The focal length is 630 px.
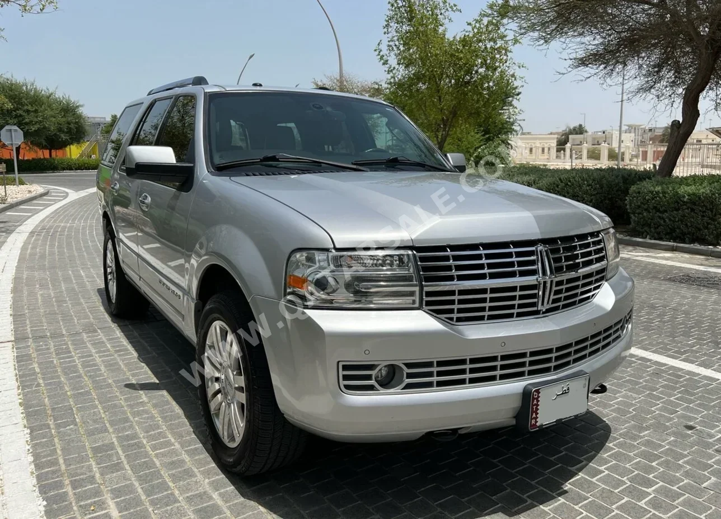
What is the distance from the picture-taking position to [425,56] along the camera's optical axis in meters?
19.9

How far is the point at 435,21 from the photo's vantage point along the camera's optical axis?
2048cm

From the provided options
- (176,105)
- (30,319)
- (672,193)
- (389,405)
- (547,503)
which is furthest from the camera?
(672,193)

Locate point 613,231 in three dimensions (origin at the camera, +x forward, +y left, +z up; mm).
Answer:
(3387, -1366, 153)

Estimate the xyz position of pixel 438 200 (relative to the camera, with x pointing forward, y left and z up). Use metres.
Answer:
(2.90, -0.36, 0.27)

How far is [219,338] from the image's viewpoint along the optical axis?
10.2 feet

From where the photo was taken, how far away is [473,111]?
815 inches

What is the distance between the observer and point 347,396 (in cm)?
244

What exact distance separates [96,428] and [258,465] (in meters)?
1.37

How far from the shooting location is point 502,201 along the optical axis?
2.98 m

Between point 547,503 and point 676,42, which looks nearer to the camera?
point 547,503

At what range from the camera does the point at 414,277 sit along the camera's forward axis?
8.21 ft

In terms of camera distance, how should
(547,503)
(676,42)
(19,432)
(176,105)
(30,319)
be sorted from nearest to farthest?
(547,503) < (19,432) < (176,105) < (30,319) < (676,42)

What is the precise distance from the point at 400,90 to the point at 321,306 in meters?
19.6

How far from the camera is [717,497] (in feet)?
9.76

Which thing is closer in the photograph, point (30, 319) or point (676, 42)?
point (30, 319)

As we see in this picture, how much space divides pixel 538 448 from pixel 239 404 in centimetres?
167

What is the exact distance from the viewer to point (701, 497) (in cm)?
297

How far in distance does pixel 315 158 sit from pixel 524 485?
2.12 meters

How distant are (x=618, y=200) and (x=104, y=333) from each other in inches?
445

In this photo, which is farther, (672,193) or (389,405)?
(672,193)

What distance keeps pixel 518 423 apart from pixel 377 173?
5.40 feet

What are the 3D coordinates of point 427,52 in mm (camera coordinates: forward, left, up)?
(19797, -2131, 6536)
